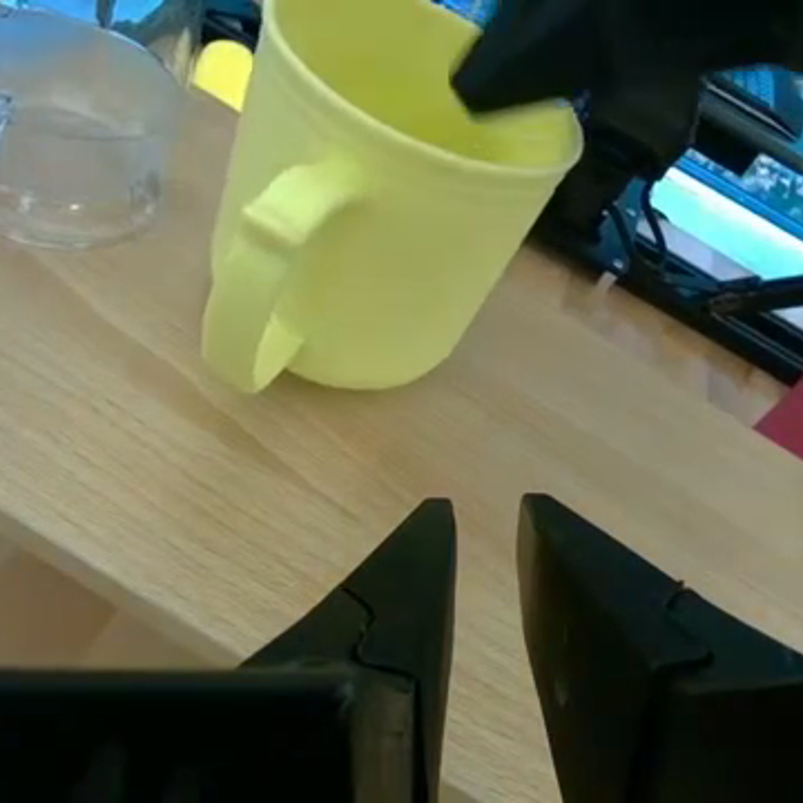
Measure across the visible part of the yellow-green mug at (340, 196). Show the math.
True size ≈ 7.7 cm
Edges: (227, 171), (522, 236)
Apparent size = √((522 - 227)² + (236 - 171)²) = 302 px
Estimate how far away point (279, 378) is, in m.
0.22
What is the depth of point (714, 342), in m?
0.65
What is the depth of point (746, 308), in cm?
62.4
